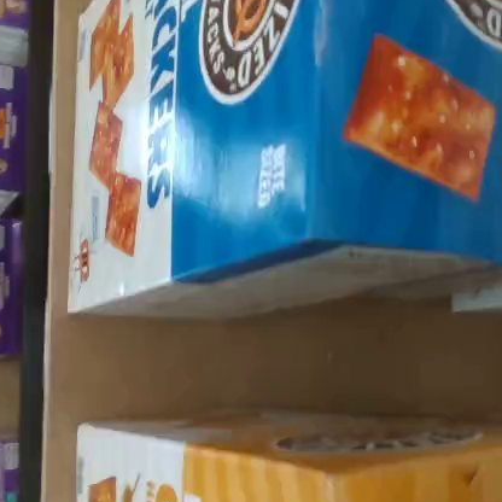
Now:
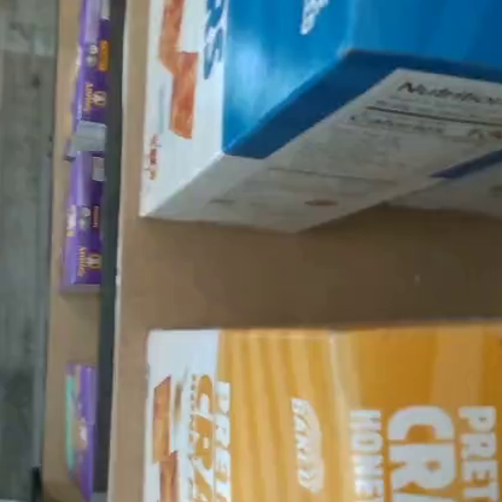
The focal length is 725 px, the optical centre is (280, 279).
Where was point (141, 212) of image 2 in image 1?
[70, 309]
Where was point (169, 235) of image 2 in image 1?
[98, 329]
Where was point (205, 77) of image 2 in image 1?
[150, 206]
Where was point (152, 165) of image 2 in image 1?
[83, 267]
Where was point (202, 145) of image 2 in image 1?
[146, 265]
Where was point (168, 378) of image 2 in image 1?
[111, 479]
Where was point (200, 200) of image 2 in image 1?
[136, 305]
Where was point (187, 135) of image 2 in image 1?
[128, 252]
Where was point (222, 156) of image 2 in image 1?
[171, 283]
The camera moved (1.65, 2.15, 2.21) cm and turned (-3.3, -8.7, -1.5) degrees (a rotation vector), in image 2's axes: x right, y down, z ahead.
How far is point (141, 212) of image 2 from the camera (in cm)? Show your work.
In image 1: (70, 309)
Lens distortion: small
With the camera's turn undone = (70, 309) rotated by (3.3, 8.7, 1.5) degrees = (185, 263)
Parallax in y = 263 - 212 = 51 px
Pixels from centre = 263 - 279 = -16 px
Depth = (focal length × move down - pixels from centre × move ahead) / parallax = (725 × 2.15 - (-16) × 2.21) / 51 = (1558.75 - (-35.36)) / 51 = 1594.11 / 51 = 31.3 cm
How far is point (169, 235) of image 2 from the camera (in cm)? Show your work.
In image 1: (98, 329)
Lens distortion: small
With the camera's turn undone = (98, 329) rotated by (3.3, 8.7, 1.5) degrees = (211, 283)
Parallax in y = 283 - 235 = 48 px
Pixels from centre = 283 - 279 = 4 px
Depth = (focal length × move down - pixels from centre × move ahead) / parallax = (725 × 2.15 - 4 × 2.21) / 48 = (1558.75 - 8.84) / 48 = 1549.91 / 48 = 32.3 cm
